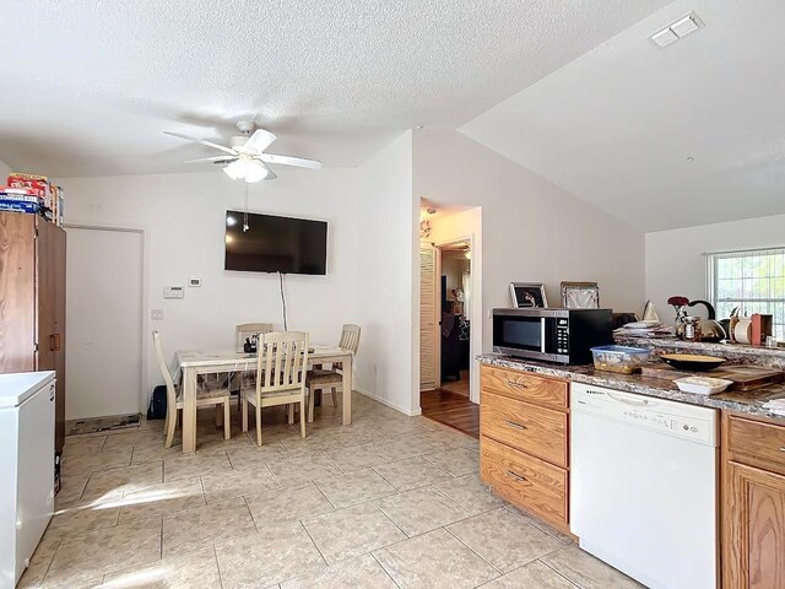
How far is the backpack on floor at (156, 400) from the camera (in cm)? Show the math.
Opposite edges: (157, 385), (157, 420)
True size ~ 35.9 cm
Apparent size = 420 - 385 = 35 px
Focal length ~ 410 px
Distance = focal length * true size / apparent size = 410 * 35.9 / 35 = 420.5 cm
